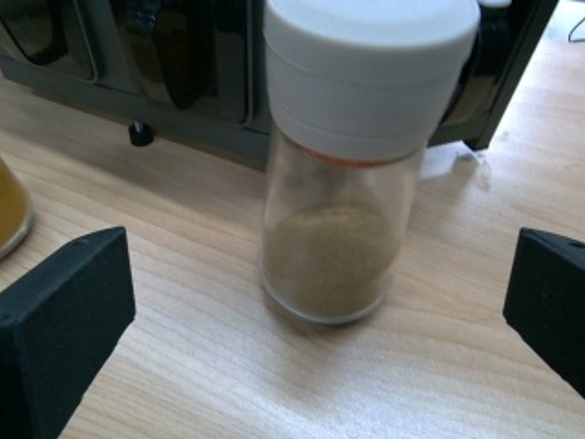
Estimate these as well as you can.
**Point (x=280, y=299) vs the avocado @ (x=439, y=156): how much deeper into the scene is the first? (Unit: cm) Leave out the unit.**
Not in frame.

